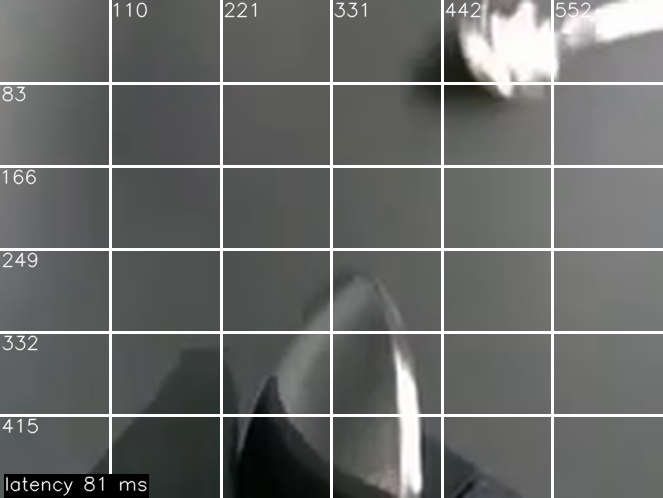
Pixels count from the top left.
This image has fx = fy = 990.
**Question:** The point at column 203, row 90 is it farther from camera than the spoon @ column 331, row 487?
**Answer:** Yes

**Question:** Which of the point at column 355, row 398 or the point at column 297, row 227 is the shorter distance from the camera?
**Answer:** point at column 355, row 398

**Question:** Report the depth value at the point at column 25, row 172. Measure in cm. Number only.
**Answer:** 32.1

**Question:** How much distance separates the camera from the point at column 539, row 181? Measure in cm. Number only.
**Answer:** 39.6

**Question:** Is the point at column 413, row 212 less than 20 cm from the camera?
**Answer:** No

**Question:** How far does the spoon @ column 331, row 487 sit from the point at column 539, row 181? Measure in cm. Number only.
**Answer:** 33.0

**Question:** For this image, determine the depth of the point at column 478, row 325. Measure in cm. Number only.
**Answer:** 37.5

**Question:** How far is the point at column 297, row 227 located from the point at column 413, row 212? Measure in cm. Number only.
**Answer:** 4.6

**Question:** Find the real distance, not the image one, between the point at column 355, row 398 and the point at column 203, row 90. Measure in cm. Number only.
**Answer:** 27.8

